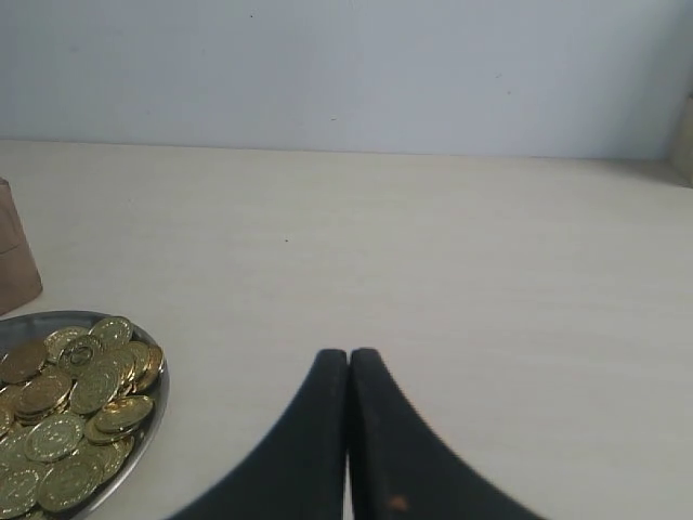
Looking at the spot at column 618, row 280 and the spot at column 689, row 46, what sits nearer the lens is the spot at column 618, row 280.
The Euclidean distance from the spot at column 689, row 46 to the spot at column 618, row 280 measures 28.5 cm.
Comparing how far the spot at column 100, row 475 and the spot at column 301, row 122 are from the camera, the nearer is the spot at column 100, row 475.
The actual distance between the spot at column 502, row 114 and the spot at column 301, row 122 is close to 24.2 cm.
